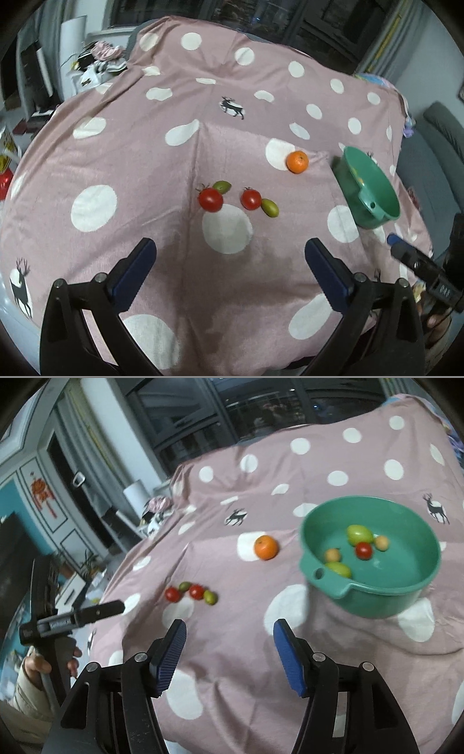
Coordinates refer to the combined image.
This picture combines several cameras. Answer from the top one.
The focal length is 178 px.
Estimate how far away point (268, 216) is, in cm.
25.4
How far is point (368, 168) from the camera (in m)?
0.376
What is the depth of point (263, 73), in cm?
52.3
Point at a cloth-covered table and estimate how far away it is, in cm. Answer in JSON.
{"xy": [116, 150], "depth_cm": 23.5}
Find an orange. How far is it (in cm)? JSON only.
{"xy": [297, 162], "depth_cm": 31.6}
